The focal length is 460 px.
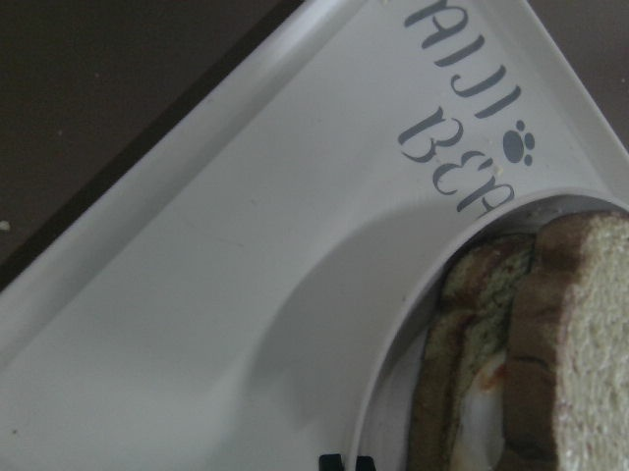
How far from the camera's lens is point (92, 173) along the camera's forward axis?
0.15 metres

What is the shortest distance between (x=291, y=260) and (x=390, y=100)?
0.08 m

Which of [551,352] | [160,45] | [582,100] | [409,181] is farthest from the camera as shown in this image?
[582,100]

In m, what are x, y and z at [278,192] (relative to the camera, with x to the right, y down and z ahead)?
(-0.013, -0.017, 0.168)

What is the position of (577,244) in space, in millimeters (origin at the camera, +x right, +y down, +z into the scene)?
(80, 2, 139)

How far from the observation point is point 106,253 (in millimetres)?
146

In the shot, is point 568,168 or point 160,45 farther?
point 568,168

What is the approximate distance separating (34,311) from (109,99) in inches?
2.76

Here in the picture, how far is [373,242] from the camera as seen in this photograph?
18.4 cm

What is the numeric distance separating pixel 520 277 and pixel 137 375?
0.13 metres

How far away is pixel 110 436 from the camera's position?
148 mm

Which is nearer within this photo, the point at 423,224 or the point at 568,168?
the point at 423,224

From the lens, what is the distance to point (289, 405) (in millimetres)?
171

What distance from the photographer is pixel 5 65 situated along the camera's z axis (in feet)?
0.45

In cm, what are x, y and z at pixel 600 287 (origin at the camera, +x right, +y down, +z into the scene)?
(8.6, 1.5, 13.7)

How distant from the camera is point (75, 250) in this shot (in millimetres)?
140

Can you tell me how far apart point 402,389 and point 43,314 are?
0.13 meters

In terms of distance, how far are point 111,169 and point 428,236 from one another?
0.408 feet

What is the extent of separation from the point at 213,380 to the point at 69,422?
0.05 meters

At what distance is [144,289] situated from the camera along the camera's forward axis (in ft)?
0.50

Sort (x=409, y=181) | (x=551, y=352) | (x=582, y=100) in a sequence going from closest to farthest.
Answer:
(x=551, y=352) → (x=409, y=181) → (x=582, y=100)

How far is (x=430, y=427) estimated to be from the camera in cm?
15.3

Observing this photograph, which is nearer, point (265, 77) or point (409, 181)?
point (265, 77)
